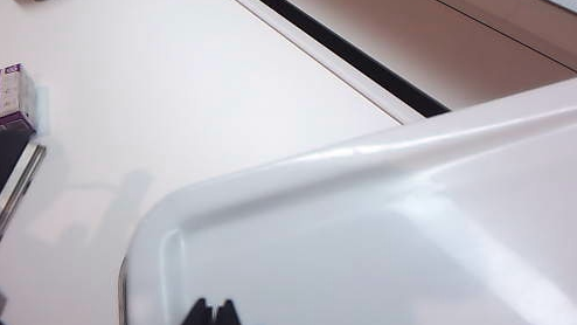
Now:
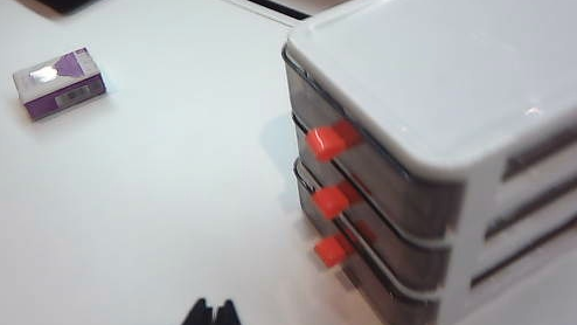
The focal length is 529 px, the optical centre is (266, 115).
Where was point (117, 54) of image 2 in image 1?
[74, 69]
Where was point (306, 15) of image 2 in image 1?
[340, 37]
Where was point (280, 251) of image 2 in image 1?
out of view
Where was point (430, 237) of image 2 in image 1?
out of view
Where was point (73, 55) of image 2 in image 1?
out of view
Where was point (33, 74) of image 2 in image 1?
out of view
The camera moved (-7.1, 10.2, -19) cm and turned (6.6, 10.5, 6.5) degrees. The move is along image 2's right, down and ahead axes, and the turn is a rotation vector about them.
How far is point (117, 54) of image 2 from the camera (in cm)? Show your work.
In image 1: (74, 69)
Lens distortion: small
Without the rotation = (74, 69) rotated by (-6.6, -10.5, -6.5) degrees = (-45, 159)
Shift in x = -45 - 117 = -162 px
Pixels from centre = -45 - 266 = -311 px
Depth = (focal length * move right - pixels from centre * move ahead) / shift = (529 * (-7.1) - (-311) * (-19)) / (-162) = (-3755.9 - 5909) / (-162) = -9664.9 / (-162) = 59.7 cm
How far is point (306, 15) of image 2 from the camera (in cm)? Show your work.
In image 1: (340, 37)
Lens distortion: small
Without the rotation = (340, 37) rotated by (-6.6, -10.5, -6.5) degrees = (237, 97)
Shift in y = 97 - 15 = 82 px
Pixels from centre = 97 - 115 = -18 px
Depth = (focal length * move down - pixels from centre * move ahead) / shift = (529 * 10.2 - (-18) * (-19)) / 82 = (5395.8 - 342) / 82 = 5053.8 / 82 = 61.6 cm
